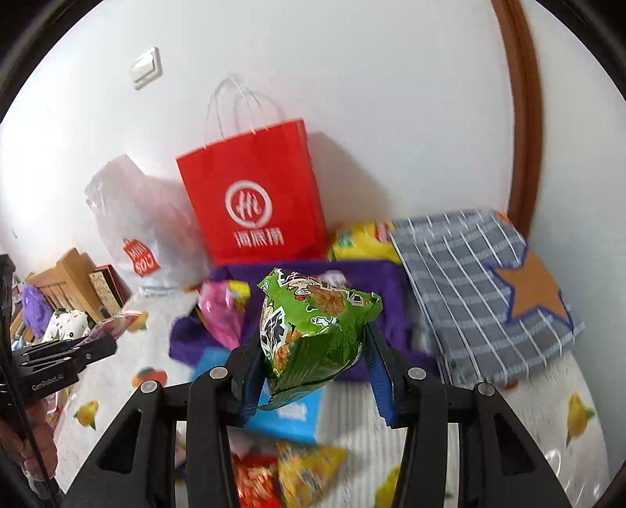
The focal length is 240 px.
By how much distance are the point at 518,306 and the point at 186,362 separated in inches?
19.99

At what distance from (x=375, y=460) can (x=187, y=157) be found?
1.629 feet

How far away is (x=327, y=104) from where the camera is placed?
37.2 centimetres

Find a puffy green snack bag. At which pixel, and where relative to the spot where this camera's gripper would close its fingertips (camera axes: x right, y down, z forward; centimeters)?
[313, 324], offset (-0.3, -1.6, -4.7)

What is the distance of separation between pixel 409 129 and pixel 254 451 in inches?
21.89

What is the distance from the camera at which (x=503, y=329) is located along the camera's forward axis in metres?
0.25

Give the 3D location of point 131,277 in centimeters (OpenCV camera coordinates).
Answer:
(-44.7, 2.7, 45.0)

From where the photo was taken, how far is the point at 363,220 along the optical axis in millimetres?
509

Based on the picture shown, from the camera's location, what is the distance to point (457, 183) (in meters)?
0.44

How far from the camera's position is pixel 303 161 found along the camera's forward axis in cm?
32.9

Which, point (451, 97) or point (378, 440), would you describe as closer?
point (378, 440)

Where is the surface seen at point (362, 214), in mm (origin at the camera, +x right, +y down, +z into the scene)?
(96, -110, 501)

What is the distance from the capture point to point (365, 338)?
103 millimetres

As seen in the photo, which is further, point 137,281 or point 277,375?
point 137,281

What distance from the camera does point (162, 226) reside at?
396 mm

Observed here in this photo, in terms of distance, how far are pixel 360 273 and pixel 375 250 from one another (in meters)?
0.06

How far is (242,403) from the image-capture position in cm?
6.5

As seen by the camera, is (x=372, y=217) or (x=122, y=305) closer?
(x=372, y=217)
